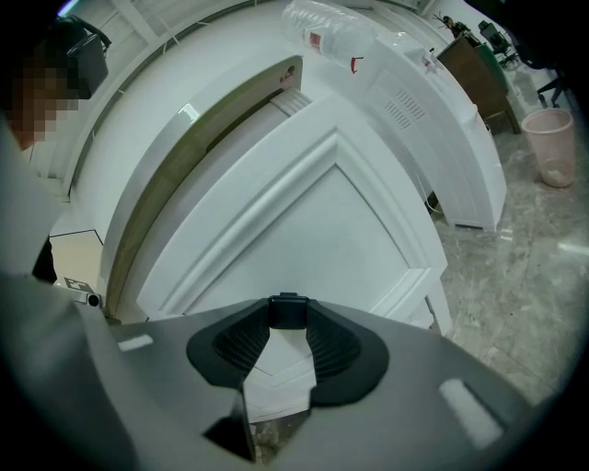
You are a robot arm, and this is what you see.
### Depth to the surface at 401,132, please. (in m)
I'd estimate 0.42 m.

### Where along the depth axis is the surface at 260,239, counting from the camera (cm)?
Roughly 13 cm.

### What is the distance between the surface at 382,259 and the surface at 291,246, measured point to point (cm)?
About 11 cm apart.

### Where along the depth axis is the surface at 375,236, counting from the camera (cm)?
Close to 14 cm.

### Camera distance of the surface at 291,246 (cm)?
Somewhere near 14 cm.

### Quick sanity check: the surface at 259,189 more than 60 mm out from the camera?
Yes

